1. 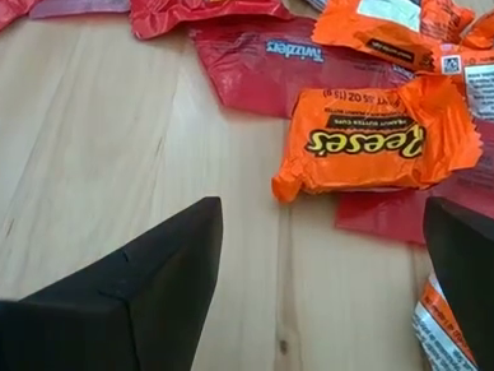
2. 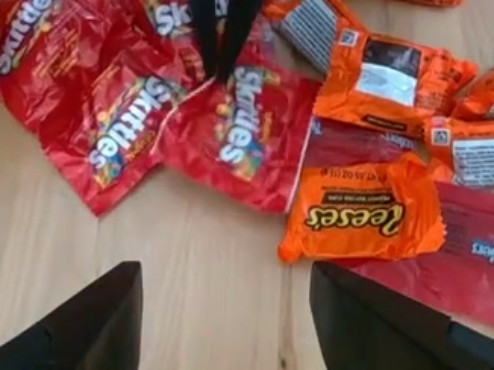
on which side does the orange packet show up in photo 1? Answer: Right.
